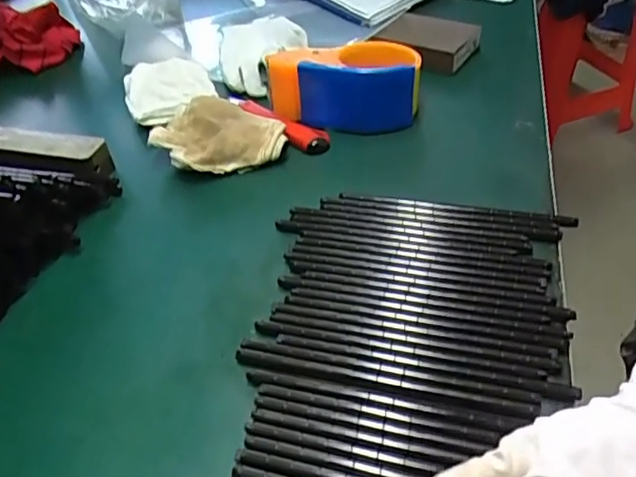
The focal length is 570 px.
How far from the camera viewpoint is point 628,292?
178.9cm

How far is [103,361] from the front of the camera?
0.36 metres

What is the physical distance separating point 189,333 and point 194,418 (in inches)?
2.45

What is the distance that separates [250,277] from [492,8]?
0.54 metres

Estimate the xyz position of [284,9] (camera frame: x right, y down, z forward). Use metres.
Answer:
(-0.046, -0.316, 0.791)

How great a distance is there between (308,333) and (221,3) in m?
0.73

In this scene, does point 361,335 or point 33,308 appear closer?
point 361,335

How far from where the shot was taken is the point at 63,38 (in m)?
0.72

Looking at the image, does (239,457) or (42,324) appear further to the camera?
(42,324)

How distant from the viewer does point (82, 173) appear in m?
0.49

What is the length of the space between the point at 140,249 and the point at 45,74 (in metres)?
0.39

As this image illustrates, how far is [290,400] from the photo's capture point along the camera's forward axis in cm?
32.3

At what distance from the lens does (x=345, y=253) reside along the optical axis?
40.4 centimetres

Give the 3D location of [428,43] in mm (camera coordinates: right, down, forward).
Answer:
(124, -219, 644)

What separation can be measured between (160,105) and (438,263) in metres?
0.34

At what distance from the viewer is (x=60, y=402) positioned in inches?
13.34

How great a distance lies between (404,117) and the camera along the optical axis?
1.817 feet

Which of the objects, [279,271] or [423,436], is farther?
[279,271]

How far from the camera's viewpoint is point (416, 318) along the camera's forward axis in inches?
14.13

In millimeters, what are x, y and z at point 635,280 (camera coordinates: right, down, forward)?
(990, 132, 1788)

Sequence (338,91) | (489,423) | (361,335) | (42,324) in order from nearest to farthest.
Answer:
1. (489,423)
2. (361,335)
3. (42,324)
4. (338,91)

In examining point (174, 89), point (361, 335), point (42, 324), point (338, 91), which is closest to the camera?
point (361, 335)

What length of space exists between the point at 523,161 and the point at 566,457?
11.90 inches
